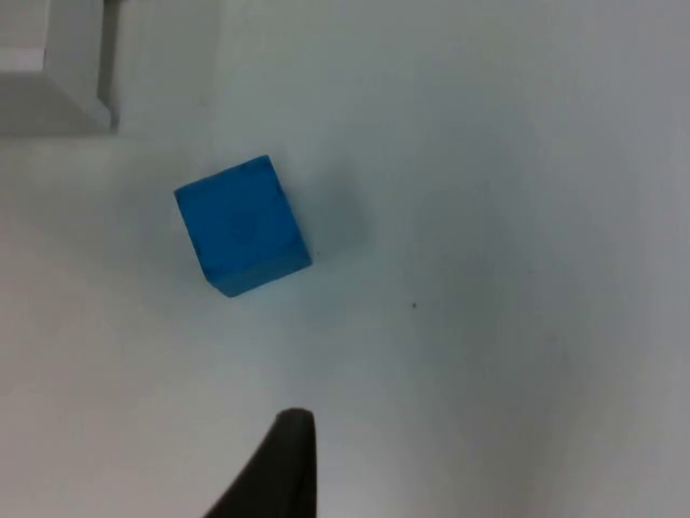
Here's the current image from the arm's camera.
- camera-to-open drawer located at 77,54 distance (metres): 0.349
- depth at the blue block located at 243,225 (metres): 0.312
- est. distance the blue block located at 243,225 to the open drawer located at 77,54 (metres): 0.136
